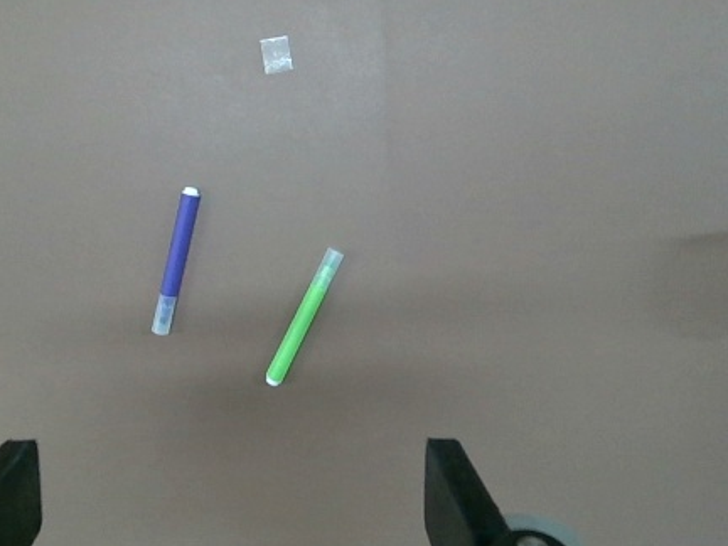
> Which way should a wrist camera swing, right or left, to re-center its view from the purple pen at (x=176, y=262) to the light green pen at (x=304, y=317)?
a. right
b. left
a
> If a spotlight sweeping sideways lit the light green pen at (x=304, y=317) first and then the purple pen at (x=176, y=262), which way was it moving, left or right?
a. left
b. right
a
